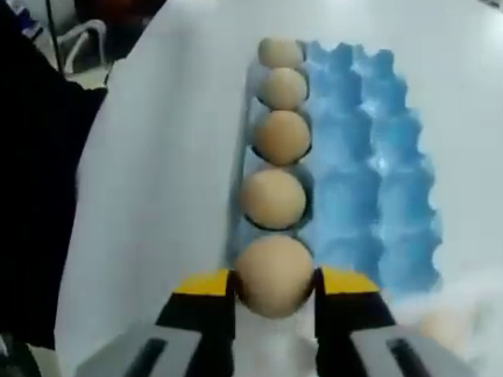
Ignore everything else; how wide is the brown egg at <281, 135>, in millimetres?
37 mm.
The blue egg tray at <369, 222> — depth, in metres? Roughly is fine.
0.15 m.
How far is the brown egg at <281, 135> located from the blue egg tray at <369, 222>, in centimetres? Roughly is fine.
8 cm.
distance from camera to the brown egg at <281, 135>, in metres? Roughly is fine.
0.16 m.
